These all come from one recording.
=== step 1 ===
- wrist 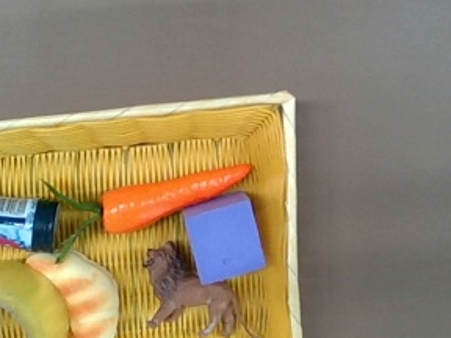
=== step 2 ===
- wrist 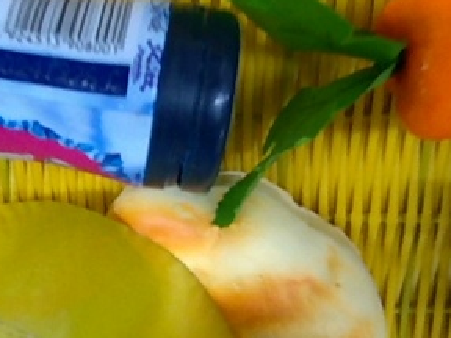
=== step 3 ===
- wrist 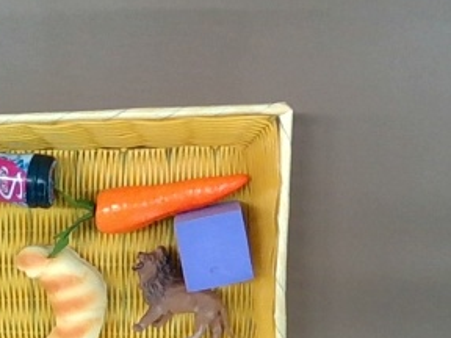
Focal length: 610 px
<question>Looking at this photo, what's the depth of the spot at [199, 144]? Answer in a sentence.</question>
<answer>From the viewpoint of this photo, the spot at [199, 144] is 560 mm away.</answer>
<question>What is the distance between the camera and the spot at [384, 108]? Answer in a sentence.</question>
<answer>The spot at [384, 108] has a depth from the camera of 566 mm.</answer>
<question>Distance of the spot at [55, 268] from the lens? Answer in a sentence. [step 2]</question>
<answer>Relative to the camera, the spot at [55, 268] sits at a depth of 153 mm.</answer>
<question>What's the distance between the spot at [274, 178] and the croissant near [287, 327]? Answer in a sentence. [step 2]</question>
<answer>The direct distance between the spot at [274, 178] and the croissant near [287, 327] works out to 47 mm.</answer>
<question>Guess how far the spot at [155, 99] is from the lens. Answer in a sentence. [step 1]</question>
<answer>The spot at [155, 99] appears at a camera distance of 561 mm.</answer>
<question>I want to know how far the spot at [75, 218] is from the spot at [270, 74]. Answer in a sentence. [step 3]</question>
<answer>Going straight from the spot at [75, 218] to the spot at [270, 74] covers 226 mm.</answer>
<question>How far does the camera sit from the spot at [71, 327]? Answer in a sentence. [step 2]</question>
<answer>The camera is separated from the spot at [71, 327] by 139 mm.</answer>
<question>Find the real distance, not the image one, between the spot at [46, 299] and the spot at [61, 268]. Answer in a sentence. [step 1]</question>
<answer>The distance of the spot at [46, 299] from the spot at [61, 268] is about 32 mm.</answer>
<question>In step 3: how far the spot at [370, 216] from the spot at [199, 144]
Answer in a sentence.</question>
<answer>The spot at [370, 216] and the spot at [199, 144] are 176 mm apart.</answer>
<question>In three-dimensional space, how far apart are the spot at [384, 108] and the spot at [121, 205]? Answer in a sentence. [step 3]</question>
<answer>Going straight from the spot at [384, 108] to the spot at [121, 205] covers 257 mm.</answer>
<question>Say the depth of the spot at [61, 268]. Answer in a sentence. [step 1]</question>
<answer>The distance from the camera to the spot at [61, 268] is 547 mm.</answer>
